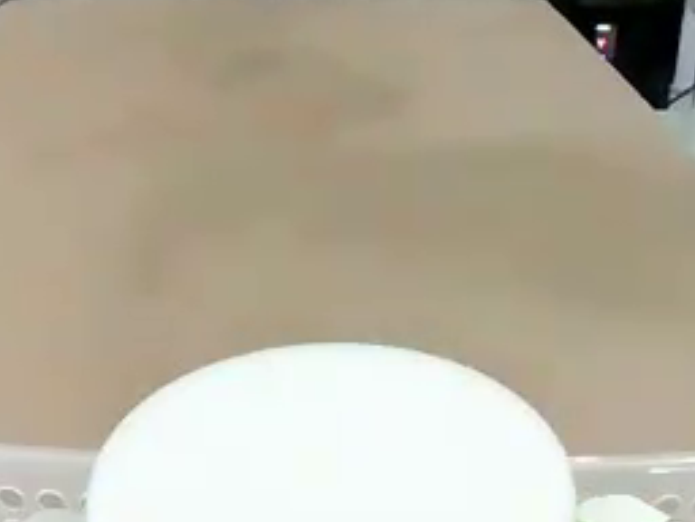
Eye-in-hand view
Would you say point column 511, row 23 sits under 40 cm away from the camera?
No
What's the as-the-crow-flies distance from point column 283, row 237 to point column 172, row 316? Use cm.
9.7 cm
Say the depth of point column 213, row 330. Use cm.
44.3 cm
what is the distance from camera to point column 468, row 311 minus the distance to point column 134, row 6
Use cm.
-51.5 cm
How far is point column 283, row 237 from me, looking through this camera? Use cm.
52.7 cm
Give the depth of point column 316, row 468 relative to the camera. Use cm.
10.6 cm
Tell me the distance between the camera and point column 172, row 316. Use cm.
45.2 cm
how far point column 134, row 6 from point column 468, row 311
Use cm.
65.2 cm
